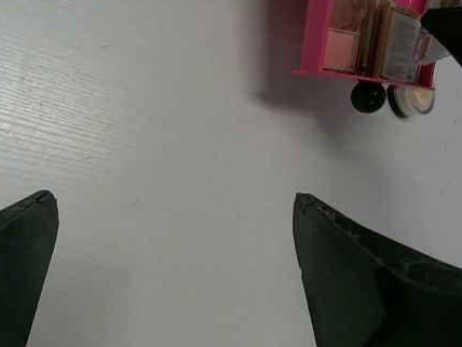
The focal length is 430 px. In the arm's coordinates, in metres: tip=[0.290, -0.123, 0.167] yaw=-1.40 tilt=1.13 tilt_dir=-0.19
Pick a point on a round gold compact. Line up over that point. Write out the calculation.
Round gold compact: at (413, 99)
Spot straight below the gripper: (38, 203)
Gap right in the image ≈ 0.414 m
Gap up in the image ≈ 0.124 m
Image right, in the arm's axes = (cos(yaw), sin(yaw)) = (cos(-1.40), sin(-1.40)) = (0.170, -0.985)
Image up, in the arm's axes = (-sin(yaw), cos(yaw)) = (0.985, 0.170)
Move = gap right × image right + gap up × image up = 0.414 × (0.170, -0.985) + 0.124 × (0.985, 0.170) = (0.193, -0.387) m
New position = tip + move = (0.290, -0.123) + (0.193, -0.387) = (0.483, -0.510) m
Distance to move = √(0.193² + (-0.387)²) = 0.432 m
Lined up before moving (within 0.02 m)? 0.432 ≥ 0.02, so no
